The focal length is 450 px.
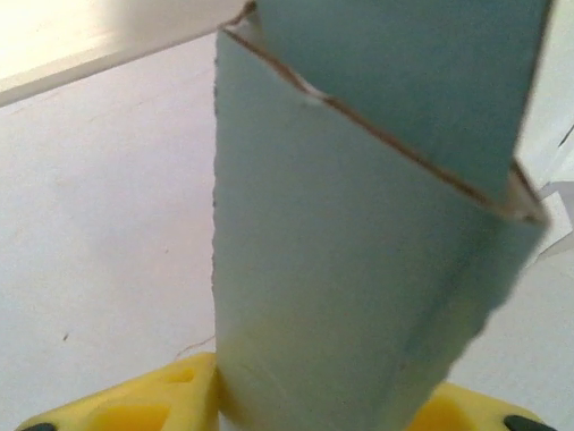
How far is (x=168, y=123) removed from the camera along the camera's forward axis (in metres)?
0.34

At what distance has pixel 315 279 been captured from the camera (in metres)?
0.06

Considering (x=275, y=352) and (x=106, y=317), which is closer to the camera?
(x=275, y=352)

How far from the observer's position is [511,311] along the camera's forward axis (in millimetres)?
222

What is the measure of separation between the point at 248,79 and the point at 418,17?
0.02m

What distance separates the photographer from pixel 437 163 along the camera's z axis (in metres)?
0.05

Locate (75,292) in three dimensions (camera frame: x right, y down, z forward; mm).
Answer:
(-119, 43, 246)

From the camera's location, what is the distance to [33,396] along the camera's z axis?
208 millimetres

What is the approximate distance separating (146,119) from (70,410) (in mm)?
308

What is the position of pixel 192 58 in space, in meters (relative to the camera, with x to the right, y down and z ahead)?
(-0.086, -0.143, 0.400)

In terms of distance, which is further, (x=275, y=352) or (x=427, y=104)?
(x=275, y=352)

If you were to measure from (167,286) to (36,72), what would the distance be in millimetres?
284

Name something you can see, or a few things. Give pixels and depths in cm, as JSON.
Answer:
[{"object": "paper box", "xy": [362, 221], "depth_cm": 5.3}]

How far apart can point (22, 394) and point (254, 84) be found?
0.721 ft

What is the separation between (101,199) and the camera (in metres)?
0.29

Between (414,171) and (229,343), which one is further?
(229,343)

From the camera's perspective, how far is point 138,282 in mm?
247

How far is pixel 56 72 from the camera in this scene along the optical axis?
408 millimetres
